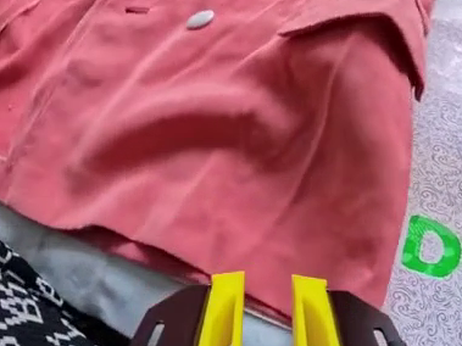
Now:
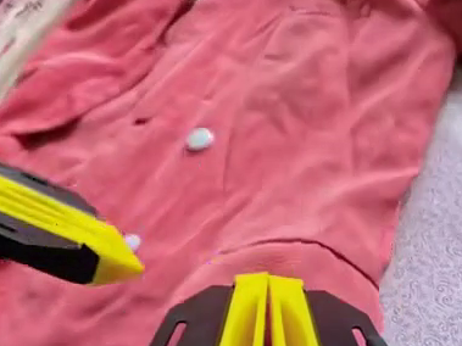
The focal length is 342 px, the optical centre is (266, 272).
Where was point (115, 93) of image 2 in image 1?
out of view
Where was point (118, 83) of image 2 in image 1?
out of view
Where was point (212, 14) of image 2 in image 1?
out of view
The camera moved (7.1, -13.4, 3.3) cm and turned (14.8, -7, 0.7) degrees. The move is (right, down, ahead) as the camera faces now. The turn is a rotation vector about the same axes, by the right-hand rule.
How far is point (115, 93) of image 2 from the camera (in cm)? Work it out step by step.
Match in image 1: out of view, so can't triangulate
Depth by eye: about 43.3 cm
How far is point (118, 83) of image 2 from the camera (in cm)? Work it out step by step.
Match in image 1: out of view, so can't triangulate
Depth by eye: about 43.9 cm
